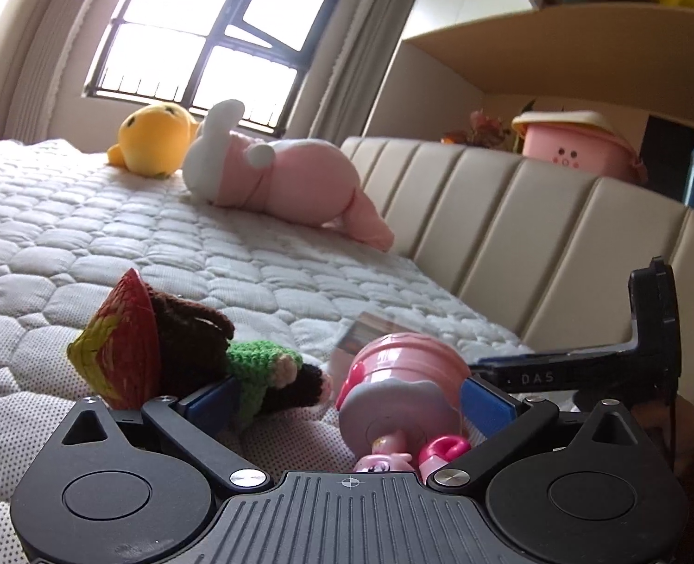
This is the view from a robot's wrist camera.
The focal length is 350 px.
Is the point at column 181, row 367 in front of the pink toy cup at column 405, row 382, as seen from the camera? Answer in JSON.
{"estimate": true}
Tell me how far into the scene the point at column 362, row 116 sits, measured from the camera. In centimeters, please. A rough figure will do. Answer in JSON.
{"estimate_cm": 199}
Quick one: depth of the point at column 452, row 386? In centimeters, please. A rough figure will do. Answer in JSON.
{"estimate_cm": 16}
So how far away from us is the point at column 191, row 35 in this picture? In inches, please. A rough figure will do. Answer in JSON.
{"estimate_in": 62}
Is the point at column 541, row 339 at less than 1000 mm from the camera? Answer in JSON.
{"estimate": true}
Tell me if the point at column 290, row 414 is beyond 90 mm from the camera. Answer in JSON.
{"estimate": true}
